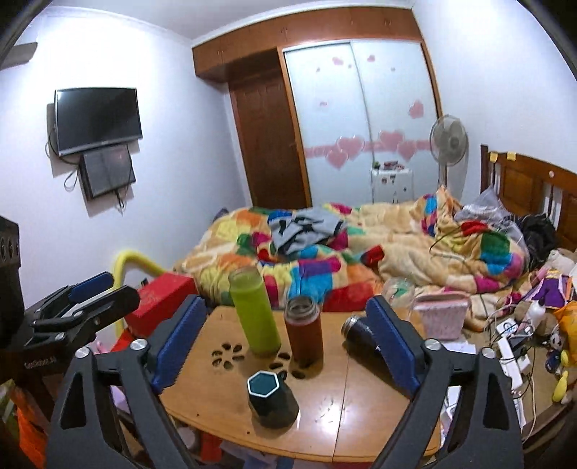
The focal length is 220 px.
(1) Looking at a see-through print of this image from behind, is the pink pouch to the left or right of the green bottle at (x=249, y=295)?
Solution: Left.
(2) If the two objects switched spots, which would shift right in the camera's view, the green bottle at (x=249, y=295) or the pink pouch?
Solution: The green bottle.
